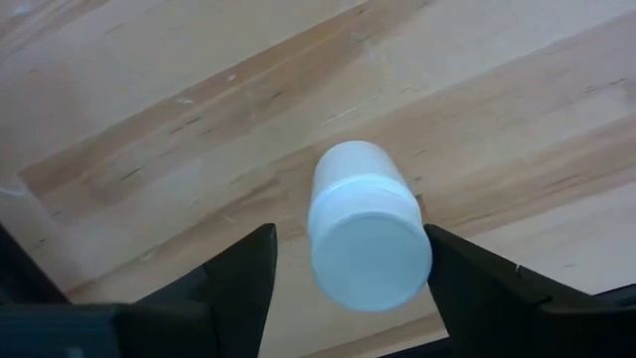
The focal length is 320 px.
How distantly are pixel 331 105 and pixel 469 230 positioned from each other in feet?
0.325

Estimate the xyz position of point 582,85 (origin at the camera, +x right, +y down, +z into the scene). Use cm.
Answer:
(12.1, -4.5, 14.6)

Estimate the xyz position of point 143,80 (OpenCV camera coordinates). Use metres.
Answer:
(-0.080, -0.046, 0.144)

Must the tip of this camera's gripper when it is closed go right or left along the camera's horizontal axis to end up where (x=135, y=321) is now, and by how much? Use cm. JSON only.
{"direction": "left", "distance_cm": 3.2}

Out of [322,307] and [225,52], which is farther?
[322,307]

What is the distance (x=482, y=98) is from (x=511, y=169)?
0.133ft

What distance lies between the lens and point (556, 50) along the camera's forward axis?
140 millimetres

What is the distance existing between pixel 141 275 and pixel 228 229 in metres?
0.061

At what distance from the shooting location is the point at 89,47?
0.139 meters

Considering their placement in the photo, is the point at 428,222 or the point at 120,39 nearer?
the point at 120,39

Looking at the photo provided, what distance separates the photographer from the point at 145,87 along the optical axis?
0.476ft

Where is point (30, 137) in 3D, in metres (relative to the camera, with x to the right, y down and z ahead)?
(-0.140, -0.021, 0.153)

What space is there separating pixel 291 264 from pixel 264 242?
0.304 feet

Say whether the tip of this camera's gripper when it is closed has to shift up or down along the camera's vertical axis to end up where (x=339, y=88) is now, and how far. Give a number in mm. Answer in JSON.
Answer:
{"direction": "up", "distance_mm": 62}

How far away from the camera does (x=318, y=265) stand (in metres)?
0.095

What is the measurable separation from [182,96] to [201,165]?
33 mm

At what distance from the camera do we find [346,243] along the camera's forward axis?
9.3 centimetres

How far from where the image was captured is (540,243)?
0.573 ft

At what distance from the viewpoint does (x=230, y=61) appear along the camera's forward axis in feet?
0.463

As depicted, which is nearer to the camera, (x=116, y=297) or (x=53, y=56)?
(x=53, y=56)

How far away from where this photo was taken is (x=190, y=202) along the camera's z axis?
16.6 cm

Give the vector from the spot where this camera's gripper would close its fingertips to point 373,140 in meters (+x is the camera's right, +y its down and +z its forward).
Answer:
(0.015, -0.039, 0.046)

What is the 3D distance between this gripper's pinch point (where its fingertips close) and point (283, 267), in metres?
0.082

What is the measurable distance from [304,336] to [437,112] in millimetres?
153

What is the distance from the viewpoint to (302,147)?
6.17 inches
